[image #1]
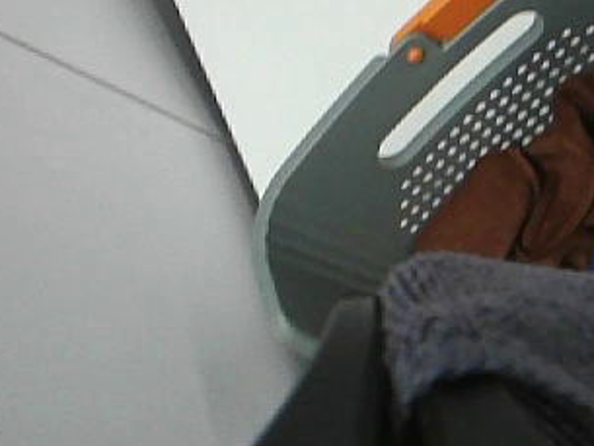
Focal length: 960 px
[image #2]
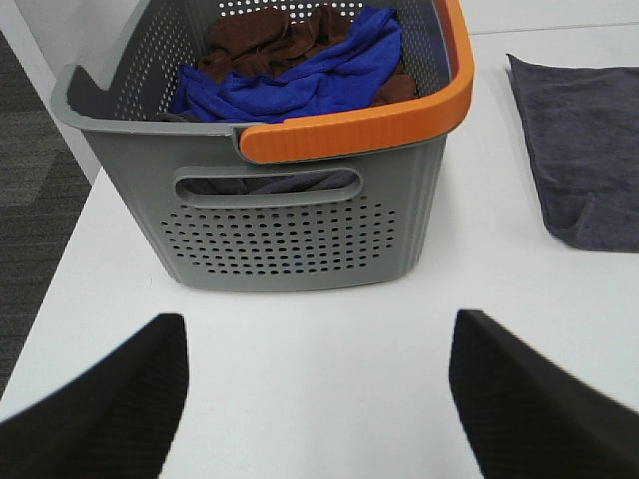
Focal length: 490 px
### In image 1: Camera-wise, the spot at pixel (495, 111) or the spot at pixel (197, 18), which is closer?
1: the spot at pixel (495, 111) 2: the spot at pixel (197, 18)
1

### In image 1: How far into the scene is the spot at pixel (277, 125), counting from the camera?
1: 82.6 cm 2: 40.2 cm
1

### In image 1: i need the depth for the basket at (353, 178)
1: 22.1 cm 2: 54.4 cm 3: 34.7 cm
2

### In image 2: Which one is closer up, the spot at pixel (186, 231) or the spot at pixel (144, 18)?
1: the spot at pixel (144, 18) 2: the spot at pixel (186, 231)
2

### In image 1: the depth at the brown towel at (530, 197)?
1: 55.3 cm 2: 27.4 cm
1

